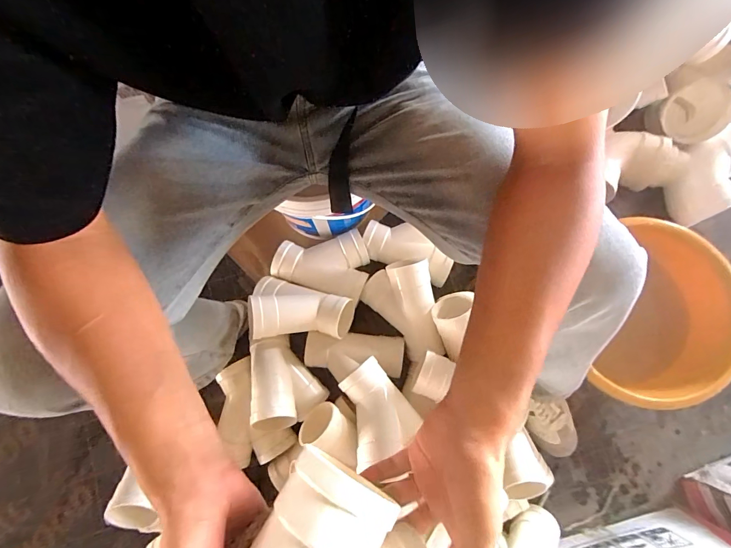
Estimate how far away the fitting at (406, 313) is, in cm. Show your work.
Endpoints: (394, 262), (413, 362)
Actual size ≈ 19.9 cm
Size in pixels = √((413 − 394)² + (362 − 262)²) = 102 px
Focal length ≈ 380 px
Distance from the camera = focal length × actual size ÷ size in pixels = 380 × 19.9 ÷ 102 = 74.1 cm
